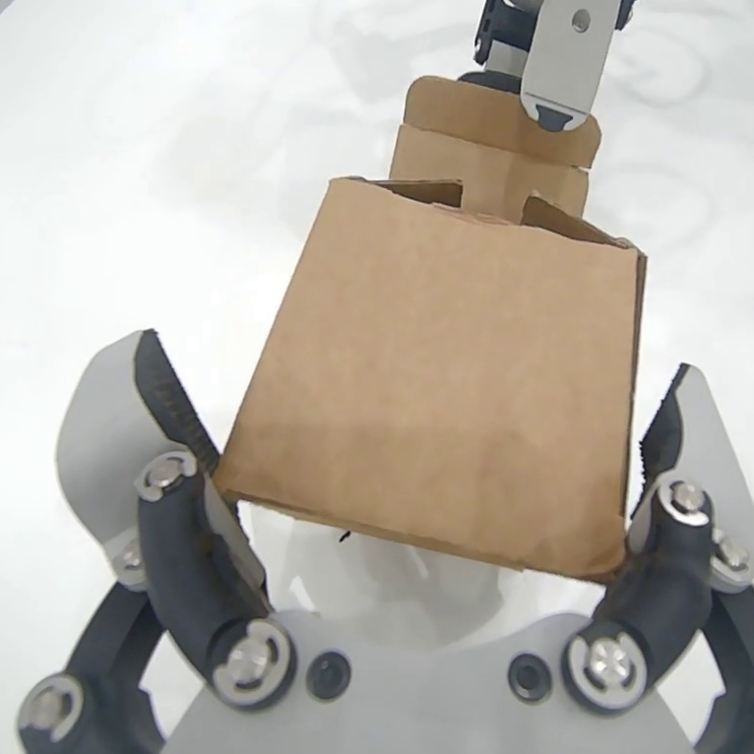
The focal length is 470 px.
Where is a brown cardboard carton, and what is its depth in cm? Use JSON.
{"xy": [443, 385], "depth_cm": 9.6}
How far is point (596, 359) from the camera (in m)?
0.103
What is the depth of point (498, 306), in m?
0.106
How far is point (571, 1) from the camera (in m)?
0.130
